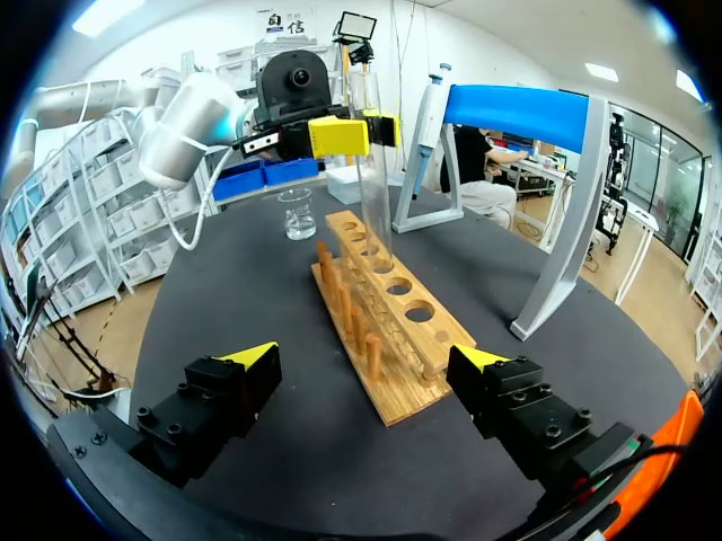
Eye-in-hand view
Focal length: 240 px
| the spot at column 413, row 237 distance from the spot at column 237, row 85 (metres) | 1.789 |
| the spot at column 415, row 239 distance from the spot at column 493, row 236 (metres) | 0.159 |
| the spot at column 492, row 449 distance from the spot at column 379, row 185 (metres) | 0.234 |
| measured depth of the spot at column 492, row 449 (metres) | 0.131 |
